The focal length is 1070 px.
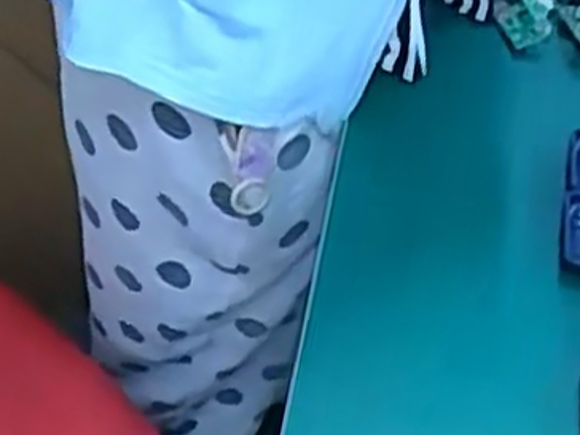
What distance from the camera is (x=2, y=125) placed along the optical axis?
116.7cm

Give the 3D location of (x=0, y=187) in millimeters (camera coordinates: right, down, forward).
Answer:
(-337, -35, 1258)

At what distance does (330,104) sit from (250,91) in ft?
0.17

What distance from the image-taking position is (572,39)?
24.26 inches

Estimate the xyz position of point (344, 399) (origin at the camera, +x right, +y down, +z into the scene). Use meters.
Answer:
(0.032, 0.105, 0.620)

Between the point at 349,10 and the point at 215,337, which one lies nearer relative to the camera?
the point at 349,10

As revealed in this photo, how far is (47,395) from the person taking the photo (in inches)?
30.64

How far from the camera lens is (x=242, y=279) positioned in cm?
71.0

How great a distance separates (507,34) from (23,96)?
63.5 cm

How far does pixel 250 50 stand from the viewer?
1.755 ft

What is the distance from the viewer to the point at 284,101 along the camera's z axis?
56.9cm

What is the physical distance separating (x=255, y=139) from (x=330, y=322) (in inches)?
4.84

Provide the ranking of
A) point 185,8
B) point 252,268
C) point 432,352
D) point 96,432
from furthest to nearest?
point 96,432, point 252,268, point 432,352, point 185,8

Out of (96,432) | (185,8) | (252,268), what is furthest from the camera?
(96,432)

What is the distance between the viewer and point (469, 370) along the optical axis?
1.971ft

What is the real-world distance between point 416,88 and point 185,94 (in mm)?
143

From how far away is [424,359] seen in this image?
1.994 feet

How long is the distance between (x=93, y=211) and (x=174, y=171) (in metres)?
0.12

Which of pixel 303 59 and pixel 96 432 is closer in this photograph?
pixel 303 59

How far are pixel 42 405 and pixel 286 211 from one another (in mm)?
260

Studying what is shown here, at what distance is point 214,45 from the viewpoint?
1.733 ft

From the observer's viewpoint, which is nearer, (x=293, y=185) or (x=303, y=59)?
(x=303, y=59)

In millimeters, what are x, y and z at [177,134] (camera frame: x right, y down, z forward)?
(-64, -47, 614)
